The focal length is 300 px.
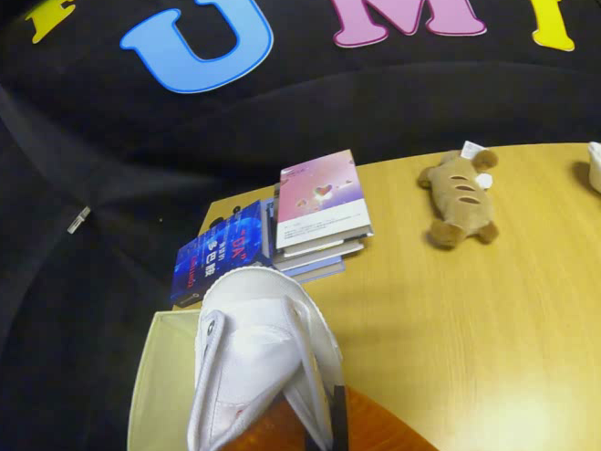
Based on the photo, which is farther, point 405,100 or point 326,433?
point 405,100

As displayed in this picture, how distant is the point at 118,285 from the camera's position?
2.652ft

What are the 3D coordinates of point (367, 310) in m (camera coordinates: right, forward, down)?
(0.106, 0.445, 0.153)

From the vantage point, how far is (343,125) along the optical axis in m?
0.683

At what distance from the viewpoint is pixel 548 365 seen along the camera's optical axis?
0.838 feet

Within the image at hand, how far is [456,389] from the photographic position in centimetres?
29.9

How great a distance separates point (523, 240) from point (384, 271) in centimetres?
25.9

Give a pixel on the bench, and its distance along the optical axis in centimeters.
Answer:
[515, 339], 30.9 centimeters

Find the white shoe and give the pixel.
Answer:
(261, 357)

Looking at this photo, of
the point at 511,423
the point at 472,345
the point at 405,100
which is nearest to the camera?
the point at 511,423

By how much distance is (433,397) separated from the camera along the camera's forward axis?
0.304m

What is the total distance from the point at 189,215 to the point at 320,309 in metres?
0.657

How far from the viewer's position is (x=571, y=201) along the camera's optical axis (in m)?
0.415

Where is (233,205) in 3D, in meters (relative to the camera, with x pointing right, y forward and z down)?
(-0.191, 0.835, -0.067)

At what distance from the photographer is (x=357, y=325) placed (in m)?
0.433

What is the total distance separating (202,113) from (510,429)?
911 mm

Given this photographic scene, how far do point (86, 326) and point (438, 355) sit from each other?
885 millimetres

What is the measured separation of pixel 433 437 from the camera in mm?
261

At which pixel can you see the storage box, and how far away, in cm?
(161, 393), 33.0 cm

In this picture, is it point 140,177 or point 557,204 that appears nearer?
point 557,204
